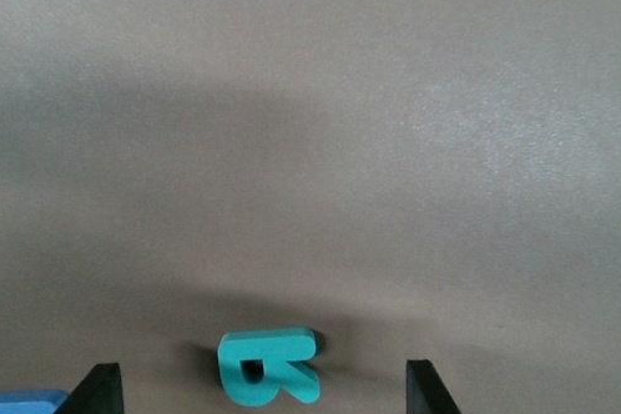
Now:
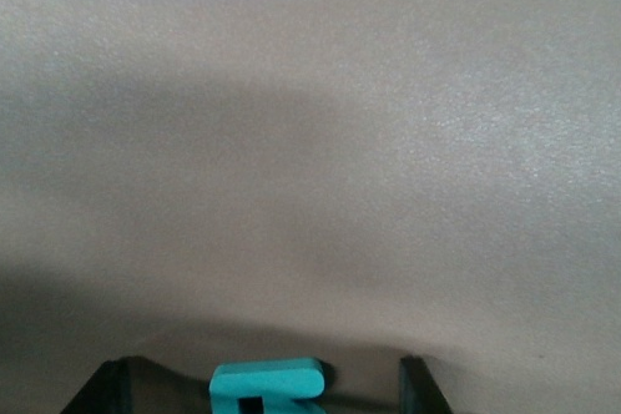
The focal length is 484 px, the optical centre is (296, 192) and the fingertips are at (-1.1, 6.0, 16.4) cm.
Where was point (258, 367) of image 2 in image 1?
[259, 334]
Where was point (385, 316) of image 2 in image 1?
[368, 291]
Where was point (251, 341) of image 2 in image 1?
[251, 310]
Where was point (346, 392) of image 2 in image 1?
[334, 356]
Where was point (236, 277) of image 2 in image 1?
[240, 257]
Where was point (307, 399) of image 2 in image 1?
[301, 362]
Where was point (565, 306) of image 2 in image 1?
[521, 283]
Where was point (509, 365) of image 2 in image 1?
[475, 335]
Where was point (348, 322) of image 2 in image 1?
[336, 296]
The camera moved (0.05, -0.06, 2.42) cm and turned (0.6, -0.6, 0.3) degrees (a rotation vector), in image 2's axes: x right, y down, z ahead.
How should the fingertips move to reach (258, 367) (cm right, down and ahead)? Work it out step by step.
Same point in image 1: (259, 334)
Lens distortion: small
Corrected for the turn = (259, 334) rotated by (-0.6, 0.6, -0.3) degrees = (265, 340)
Parallax in y = 340 - 367 = -27 px
Pixels from centre = 340 - 192 = 148 px
Depth = (focal length * move down - pixels from centre * move ahead) / parallax = (484 * (-0.06) - 148 * 2.42) / (-27) = (-29.04 - 358.16) / (-27) = -387.2 / (-27) = 14.3 cm
Right of the camera = (x - centre x) * depth / focal length = (258 - 296) * 14.3 / 484 = -1.1 cm
Down from the camera = (y - centre y) * depth / focal length = (367 - 192) * 14.3 / 484 = 5.2 cm
Offset = (right, down, depth) - fingertips = (-1.1, 5.2, 14.3) - (-1.1, 6.0, 16.4) = (0.0, -0.8, -2.1) cm
Between the fingers? maybe
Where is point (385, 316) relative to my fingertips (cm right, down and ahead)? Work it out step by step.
Same point in image 1: (368, 291)
Lens distortion: small
Corrected for the turn = (368, 291) rotated by (-0.6, 0.6, -0.3) degrees = (374, 296)
Parallax in y = 296 - 316 = -20 px
Pixels from centre = 296 - 192 = 104 px
Depth = (focal length * move down - pixels from centre * move ahead) / parallax = (484 * (-0.06) - 104 * 2.42) / (-20) = (-29.04 - 251.68) / (-20) = -280.72 / (-20) = 14.0 cm
Right of the camera = (x - centre x) * depth / focal length = (385 - 296) * 14.0 / 484 = 2.6 cm
Down from the camera = (y - centre y) * depth / focal length = (316 - 192) * 14.0 / 484 = 3.6 cm
Offset = (right, down, depth) - fingertips = (2.6, 3.6, 14.0) - (-1.1, 6.0, 16.4) = (3.7, -2.4, -2.4) cm
Between the fingers? no
